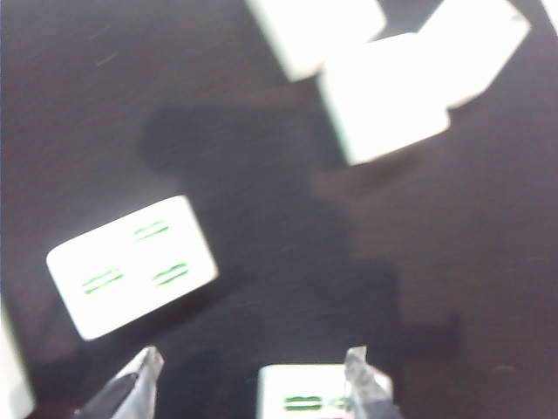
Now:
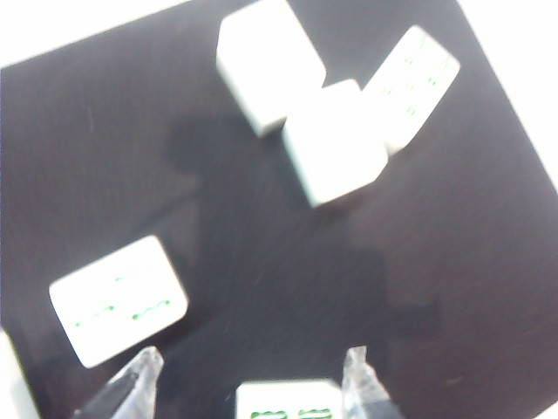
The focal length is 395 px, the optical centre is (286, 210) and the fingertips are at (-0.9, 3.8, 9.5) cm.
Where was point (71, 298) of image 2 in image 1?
[73, 264]
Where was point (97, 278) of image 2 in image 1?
[105, 240]
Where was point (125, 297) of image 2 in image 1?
[138, 262]
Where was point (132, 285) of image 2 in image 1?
[147, 248]
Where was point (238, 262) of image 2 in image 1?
[265, 227]
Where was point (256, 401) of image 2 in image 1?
[283, 384]
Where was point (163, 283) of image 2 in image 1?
[187, 247]
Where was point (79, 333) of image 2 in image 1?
[80, 305]
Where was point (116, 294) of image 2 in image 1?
[126, 259]
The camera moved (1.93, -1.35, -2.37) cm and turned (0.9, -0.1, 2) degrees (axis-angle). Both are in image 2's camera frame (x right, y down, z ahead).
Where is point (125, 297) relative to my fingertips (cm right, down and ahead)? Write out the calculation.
Match in image 1: (138, 262)
Lens distortion: small
Corrected for the turn = (138, 262) rotated by (-0.9, 0.1, -2) degrees = (140, 273)
Disparity in y = 273 − 297 = -24 px
Pixels from centre = 273 − 210 = 63 px
Depth = (focal length × move down − pixels from centre × move ahead) ÷ disparity = (395 × (-1.35) − 63 × (-2.37)) ÷ (-24) = (-533.25 − (-149.31)) ÷ (-24) = -383.94 ÷ (-24) = 16.0 cm
Right of the camera = (x − centre x) × depth ÷ focal length = (125 − 286) × 16.0 ÷ 395 = -6.5 cm
Down from the camera = (y − centre y) × depth ÷ focal length = (297 − 210) × 16.0 ÷ 395 = 3.5 cm
From the fingertips = (right, down, depth) − fingertips = (-6.5, 3.5, 16.0) − (-0.9, 3.8, 9.5) = (-5.6, -0.3, 6.5) cm
Would closing now pinch that exact spot? no
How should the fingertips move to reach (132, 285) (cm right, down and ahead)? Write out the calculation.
Match in image 1: (147, 248)
Lens distortion: small
Corrected for the turn = (147, 248) rotated by (-0.9, 0.1, -2) degrees = (149, 259)
Disparity in y = 259 − 285 = -26 px
Pixels from centre = 259 − 210 = 49 px
Depth = (focal length × move down − pixels from centre × move ahead) ÷ disparity = (395 × (-1.35) − 49 × (-2.37)) ÷ (-26) = (-533.25 − (-116.13)) ÷ (-26) = -417.12 ÷ (-26) = 16.0 cm
Right of the camera = (x − centre x) × depth ÷ focal length = (132 − 286) × 16.0 ÷ 395 = -6.2 cm
Down from the camera = (y − centre y) × depth ÷ focal length = (285 − 210) × 16.0 ÷ 395 = 3.0 cm
From the fingertips = (right, down, depth) − fingertips = (-6.2, 3.0, 16.0) − (-0.9, 3.8, 9.5) = (-5.3, -0.8, 6.5) cm
Would closing now pinch that exact spot? no
